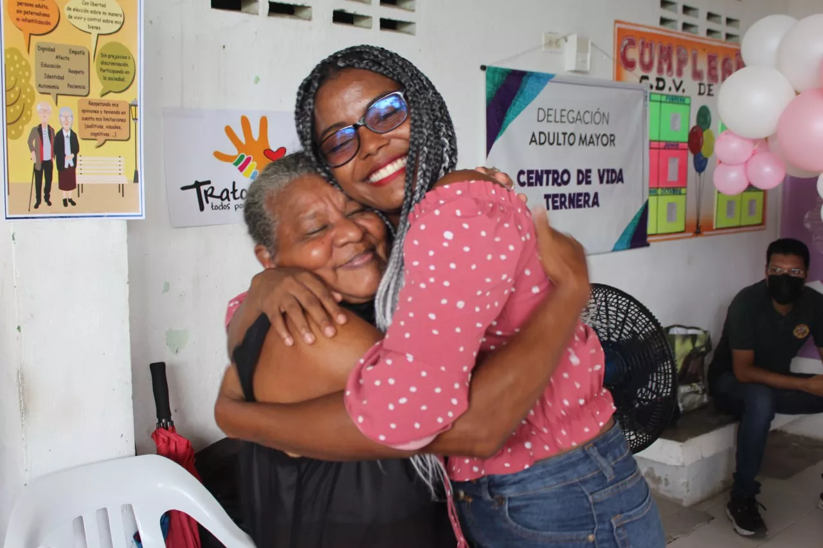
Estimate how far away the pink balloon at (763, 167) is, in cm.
329.3
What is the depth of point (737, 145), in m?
3.39
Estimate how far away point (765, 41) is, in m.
3.10
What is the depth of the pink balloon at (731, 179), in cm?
349.4
